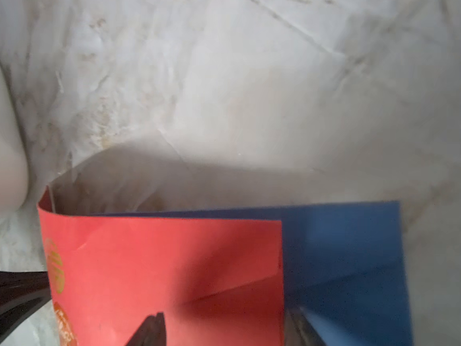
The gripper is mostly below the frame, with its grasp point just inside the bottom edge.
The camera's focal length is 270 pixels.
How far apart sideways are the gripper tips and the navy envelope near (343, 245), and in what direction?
Just about 4.0 centimeters to the right.

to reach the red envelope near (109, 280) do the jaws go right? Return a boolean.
false

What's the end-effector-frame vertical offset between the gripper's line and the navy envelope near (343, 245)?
Just 2.6 centimeters up.

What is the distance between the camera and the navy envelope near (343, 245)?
I'd say 9.3 centimeters.

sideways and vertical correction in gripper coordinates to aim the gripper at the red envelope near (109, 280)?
It's 6.1 centimeters to the left and 2.1 centimeters down in the gripper's frame.

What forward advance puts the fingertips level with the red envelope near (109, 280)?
3.9 centimeters.

